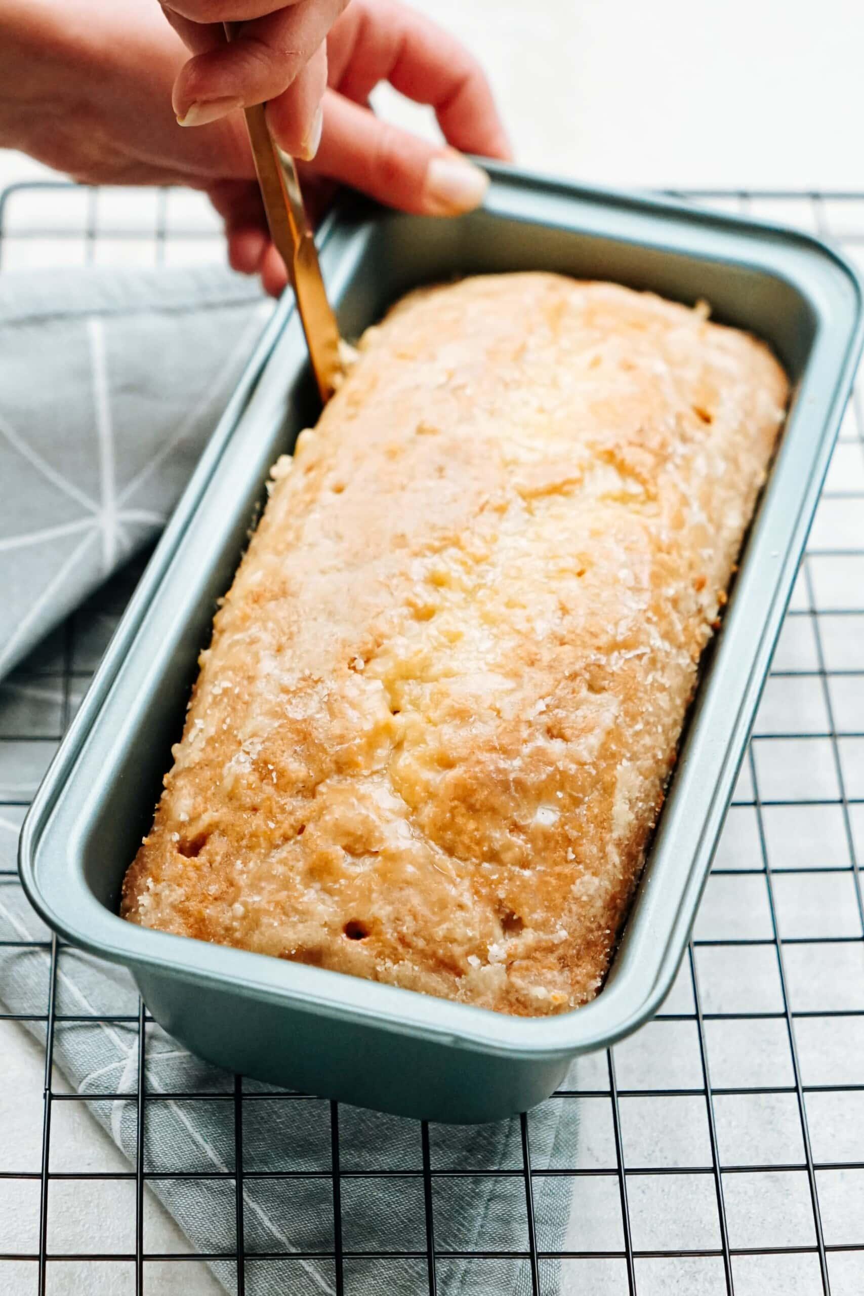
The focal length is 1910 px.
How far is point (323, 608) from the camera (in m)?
0.413
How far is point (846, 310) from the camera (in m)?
0.467
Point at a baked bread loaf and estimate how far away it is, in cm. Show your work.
Pixel: (469, 647)
Edges: (309, 958), (645, 294)
Size in the image = √((645 - 309)² + (958 - 294)²) = 744 px
Actual size ≈ 16.0 cm
Distance from the camera = focal length · actual size / size in the image = 1910 · 16.0 / 744 = 41.1 cm
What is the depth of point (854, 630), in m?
0.517
